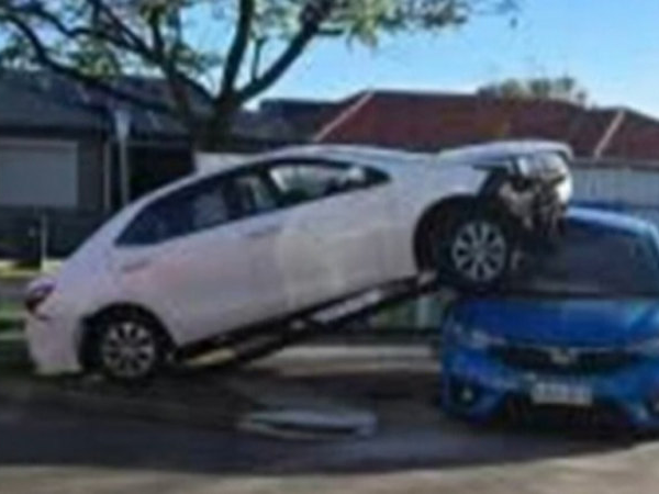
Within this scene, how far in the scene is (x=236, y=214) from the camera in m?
17.8

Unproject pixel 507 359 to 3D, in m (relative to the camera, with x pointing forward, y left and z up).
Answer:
(16.07, -1.29, -0.81)

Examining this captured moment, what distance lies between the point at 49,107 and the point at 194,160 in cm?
3168

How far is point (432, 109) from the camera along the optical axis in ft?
220

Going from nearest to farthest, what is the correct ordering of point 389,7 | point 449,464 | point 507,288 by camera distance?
1. point 449,464
2. point 507,288
3. point 389,7

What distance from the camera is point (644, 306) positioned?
54.8ft

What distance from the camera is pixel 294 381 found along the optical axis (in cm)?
1871

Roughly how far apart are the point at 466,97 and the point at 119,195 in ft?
64.3

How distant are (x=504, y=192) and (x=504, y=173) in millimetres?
163

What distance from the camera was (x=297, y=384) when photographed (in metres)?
18.5

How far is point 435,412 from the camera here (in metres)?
17.2

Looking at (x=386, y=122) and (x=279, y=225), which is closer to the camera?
(x=279, y=225)

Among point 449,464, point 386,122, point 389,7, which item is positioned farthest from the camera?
point 386,122

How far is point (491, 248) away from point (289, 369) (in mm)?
2830

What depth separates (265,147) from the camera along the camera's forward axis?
51.8 meters

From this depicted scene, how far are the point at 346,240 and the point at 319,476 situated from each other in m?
4.23

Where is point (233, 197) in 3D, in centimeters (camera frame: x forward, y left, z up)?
(1793, 77, 40)

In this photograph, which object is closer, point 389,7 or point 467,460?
point 467,460

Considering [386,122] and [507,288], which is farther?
[386,122]

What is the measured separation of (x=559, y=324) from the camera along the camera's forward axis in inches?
637

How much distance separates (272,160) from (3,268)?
25047 millimetres

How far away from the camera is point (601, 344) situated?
52.5 ft

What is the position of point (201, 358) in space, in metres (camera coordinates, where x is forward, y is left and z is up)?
(18.59, 1.07, -0.93)
